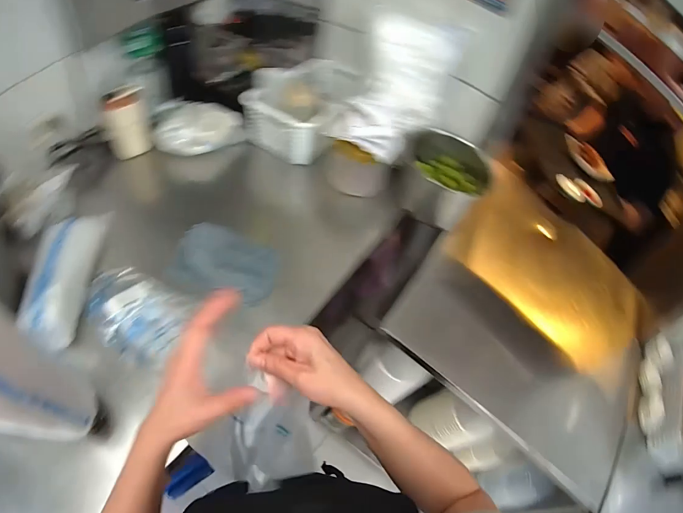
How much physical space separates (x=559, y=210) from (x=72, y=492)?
1.194 meters

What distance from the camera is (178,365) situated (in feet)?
0.969

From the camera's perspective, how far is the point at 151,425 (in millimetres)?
281

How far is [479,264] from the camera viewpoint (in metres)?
0.698

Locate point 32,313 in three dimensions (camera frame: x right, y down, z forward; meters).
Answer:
(-0.426, 0.071, 0.393)

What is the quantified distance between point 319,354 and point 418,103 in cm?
54.3

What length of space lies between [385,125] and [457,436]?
0.616 metres

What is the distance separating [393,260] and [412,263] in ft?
0.336

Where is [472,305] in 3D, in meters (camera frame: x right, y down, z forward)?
(0.275, 0.094, 0.750)

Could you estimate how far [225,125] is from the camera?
0.730 m

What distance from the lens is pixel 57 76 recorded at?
0.554m

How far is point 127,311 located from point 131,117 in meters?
0.430

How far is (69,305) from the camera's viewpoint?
1.486ft

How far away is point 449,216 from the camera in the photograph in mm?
745

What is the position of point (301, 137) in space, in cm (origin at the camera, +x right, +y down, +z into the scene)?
(-7.2, -23.6, 72.5)

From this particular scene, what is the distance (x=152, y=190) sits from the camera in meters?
0.812

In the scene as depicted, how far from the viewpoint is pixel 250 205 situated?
2.734 feet
